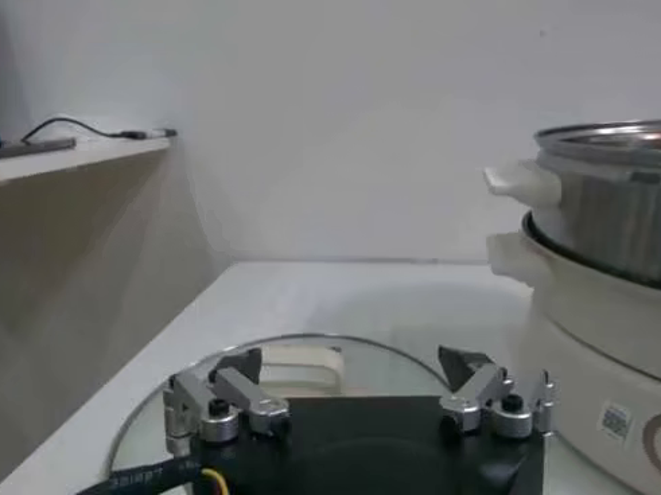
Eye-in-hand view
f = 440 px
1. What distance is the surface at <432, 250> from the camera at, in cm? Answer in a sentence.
Looking through the camera, the surface at <432, 250> is about 70.0 cm away.
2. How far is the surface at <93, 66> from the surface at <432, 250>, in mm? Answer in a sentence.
The direct distance between the surface at <93, 66> and the surface at <432, 250> works out to 611 mm.
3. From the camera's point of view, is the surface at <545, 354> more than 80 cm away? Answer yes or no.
No.
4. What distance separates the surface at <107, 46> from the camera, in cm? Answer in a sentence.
From the lens, the surface at <107, 46> is about 68.2 cm away.
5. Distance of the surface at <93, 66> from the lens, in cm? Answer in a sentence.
Relative to the camera, the surface at <93, 66> sits at a depth of 69.5 cm.
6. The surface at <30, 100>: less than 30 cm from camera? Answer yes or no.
No.
